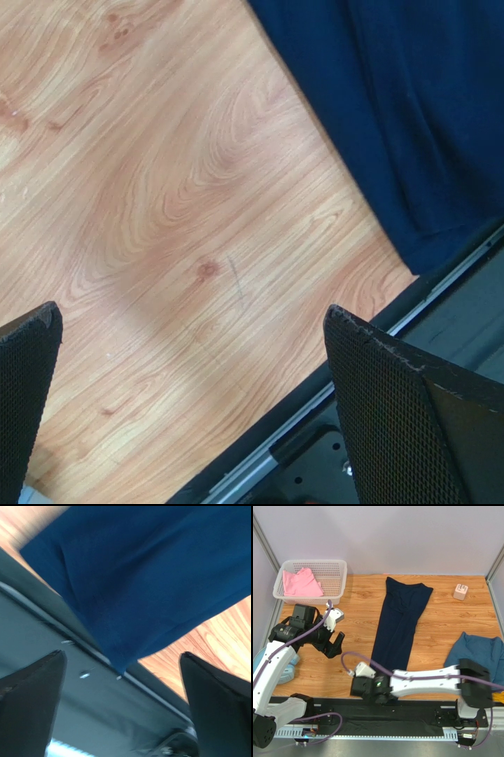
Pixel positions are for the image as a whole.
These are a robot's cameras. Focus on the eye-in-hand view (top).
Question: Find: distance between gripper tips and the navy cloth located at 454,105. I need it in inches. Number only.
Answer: 10.8

